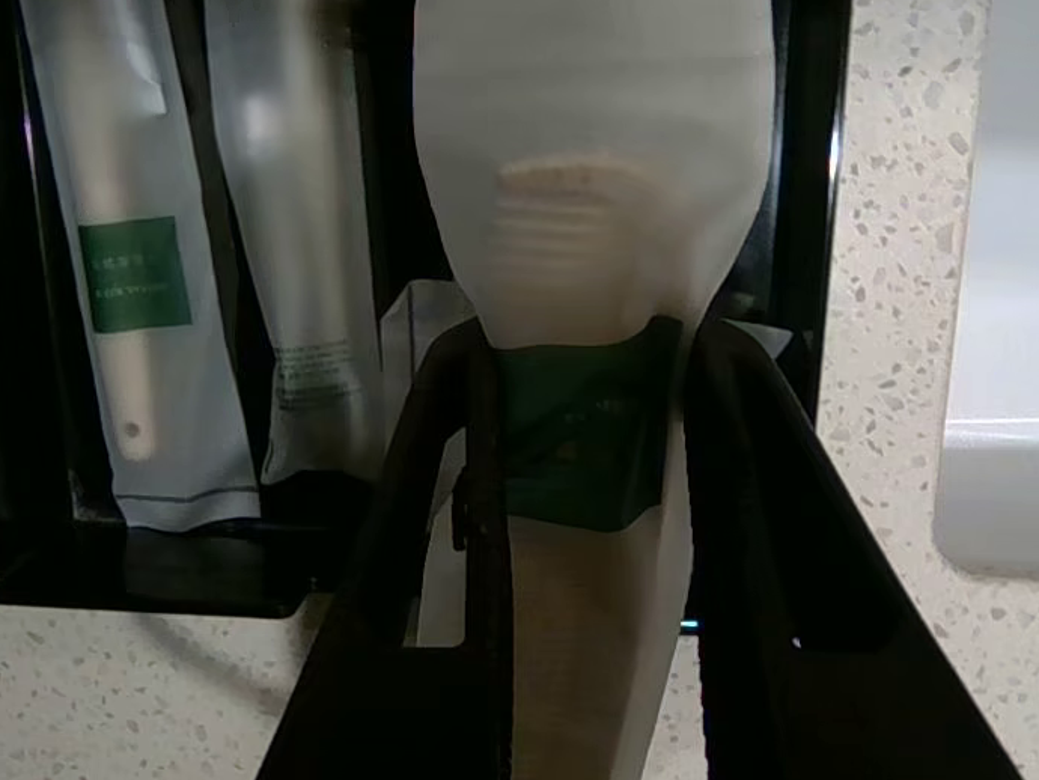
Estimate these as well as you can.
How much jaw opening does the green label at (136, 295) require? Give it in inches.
1.0

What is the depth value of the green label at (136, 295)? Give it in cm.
25.1

